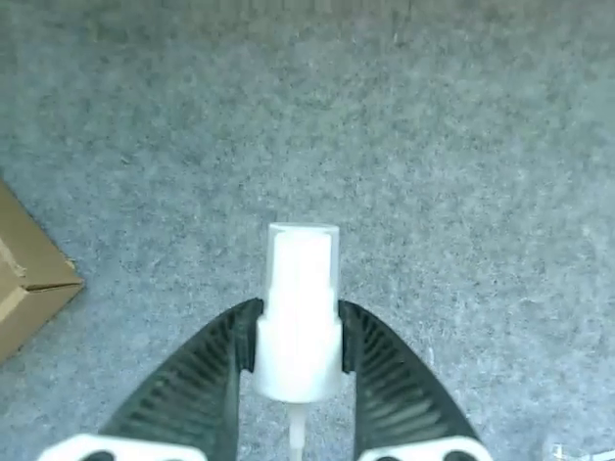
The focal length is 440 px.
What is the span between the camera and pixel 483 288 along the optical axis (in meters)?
0.206

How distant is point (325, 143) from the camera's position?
0.221m

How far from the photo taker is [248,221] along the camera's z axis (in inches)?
8.87

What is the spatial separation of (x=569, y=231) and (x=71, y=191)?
0.251 meters

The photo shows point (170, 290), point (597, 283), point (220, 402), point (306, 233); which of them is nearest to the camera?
point (220, 402)

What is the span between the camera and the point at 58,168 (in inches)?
9.58

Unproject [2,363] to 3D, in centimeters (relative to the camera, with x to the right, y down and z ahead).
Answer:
(-16.3, 7.1, 24.1)

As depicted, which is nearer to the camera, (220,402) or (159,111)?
(220,402)

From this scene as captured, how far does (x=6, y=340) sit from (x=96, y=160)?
99mm

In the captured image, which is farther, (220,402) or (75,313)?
(75,313)

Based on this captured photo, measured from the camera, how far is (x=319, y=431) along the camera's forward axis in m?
0.214

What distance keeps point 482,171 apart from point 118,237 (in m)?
0.187

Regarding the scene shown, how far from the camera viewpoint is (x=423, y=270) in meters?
0.210

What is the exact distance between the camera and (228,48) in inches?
9.10

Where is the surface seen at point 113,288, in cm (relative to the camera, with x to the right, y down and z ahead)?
(-10.2, 3.0, 23.5)

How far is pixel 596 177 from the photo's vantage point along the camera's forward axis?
200 mm

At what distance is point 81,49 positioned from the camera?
244 millimetres

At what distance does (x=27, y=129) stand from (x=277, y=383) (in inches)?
8.75

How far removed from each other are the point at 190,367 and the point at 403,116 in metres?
0.164

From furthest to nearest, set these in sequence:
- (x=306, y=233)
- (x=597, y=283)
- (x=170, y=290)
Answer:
(x=170, y=290)
(x=597, y=283)
(x=306, y=233)

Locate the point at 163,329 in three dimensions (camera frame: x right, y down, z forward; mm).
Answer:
(-74, 51, 229)

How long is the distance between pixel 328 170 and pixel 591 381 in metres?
0.155
